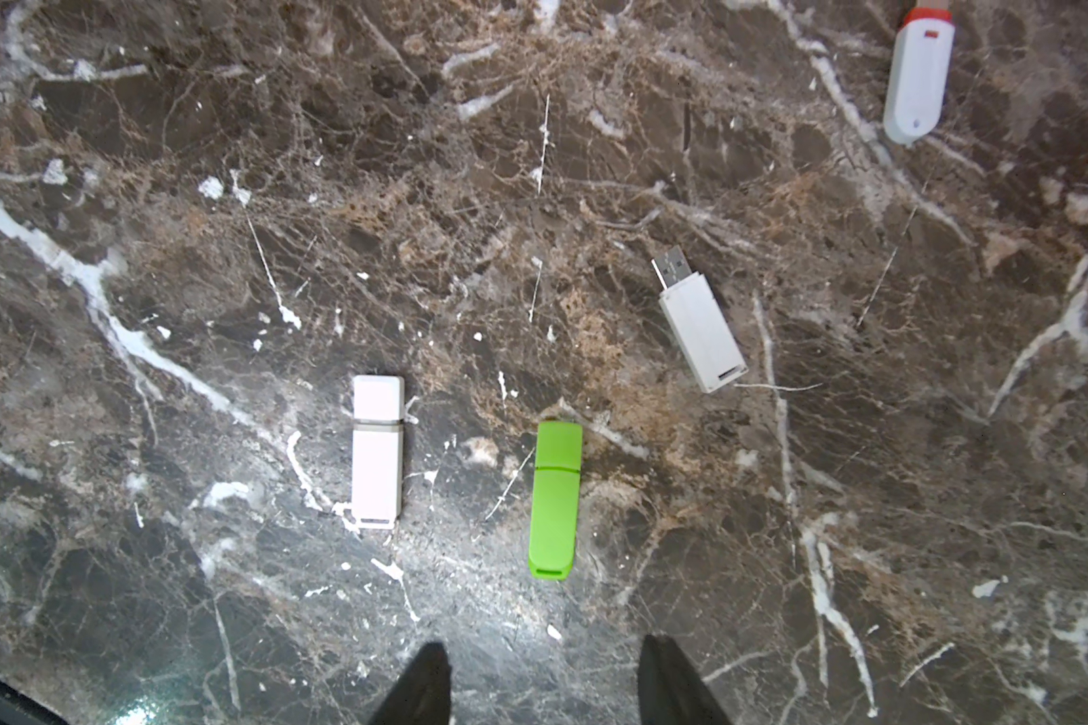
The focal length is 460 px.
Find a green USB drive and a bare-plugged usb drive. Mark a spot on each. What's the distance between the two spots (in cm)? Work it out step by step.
Green USB drive: at (555, 496), depth ≈ 18.1 cm
Bare-plugged usb drive: at (691, 309), depth ≈ 17.6 cm
Gap across the image ≈ 8.6 cm
Depth gap = 18.1 - 17.6 = 0.5 cm
Distance = sqrt(gap across the image^2 + depth gap^2) = sqrt(8.6^2 + 0.5^2) = 8.6 cm
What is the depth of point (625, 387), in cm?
18.6
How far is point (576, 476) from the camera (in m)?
0.180
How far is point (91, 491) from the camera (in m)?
0.190
